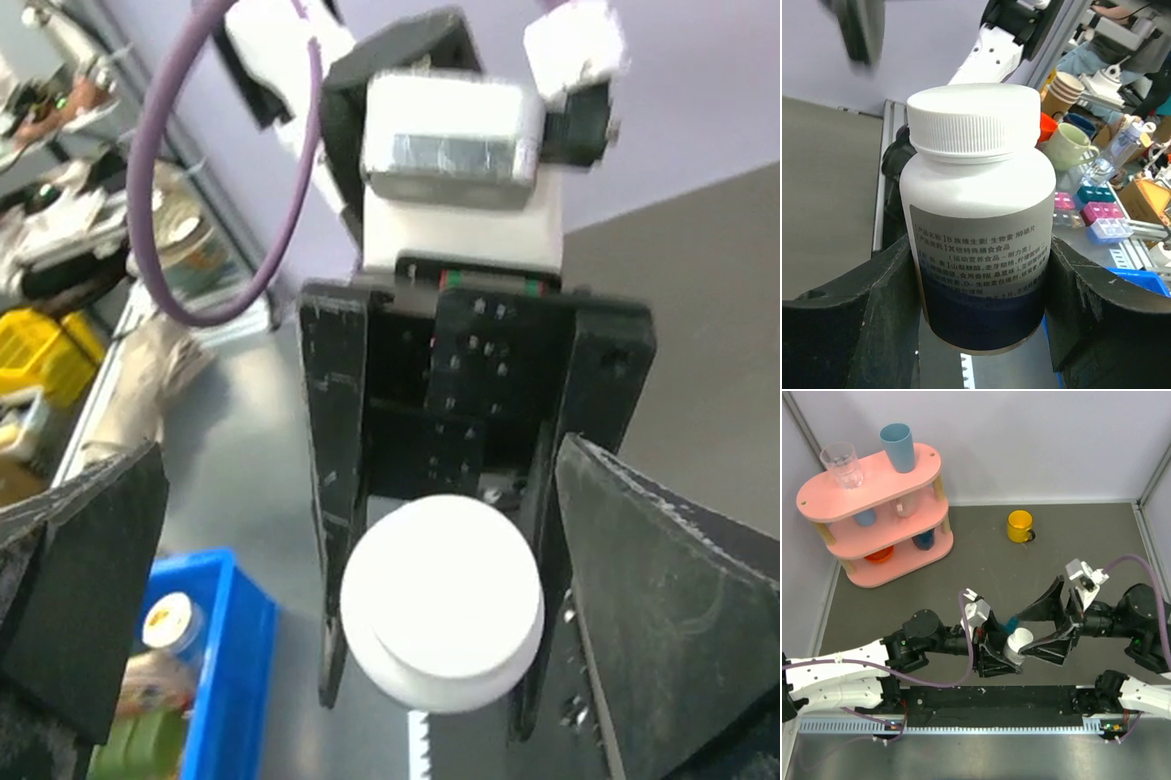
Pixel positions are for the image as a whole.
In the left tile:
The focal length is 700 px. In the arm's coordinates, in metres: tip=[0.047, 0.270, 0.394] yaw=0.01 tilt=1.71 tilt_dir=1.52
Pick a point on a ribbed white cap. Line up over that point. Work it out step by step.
Ribbed white cap: pixel (444, 603)
Going straight down, the gripper lands at: (397, 508)
Offset right in the image: about 0.007 m
Offset up in the image: about -0.022 m
Image right, in the arm's axes = (cos(yaw), sin(yaw)) = (cos(0.01), sin(0.01)) = (1.000, 0.010)
Image up, in the arm's axes = (-sin(yaw), cos(yaw)) = (-0.010, 1.000)
Move = offset right * image right + offset up * image up = 0.007 * (1.000, 0.010) + (-0.022) * (-0.010, 1.000) = (0.007, -0.022) m
Goal = tip + move = (0.047, 0.270) + (0.007, -0.022) = (0.054, 0.248) m
Length of the move = sqrt(0.007^2 + (-0.022)^2) = 0.023 m
Already lined up (within 0.02 m)? 0.023 >= 0.02, so no
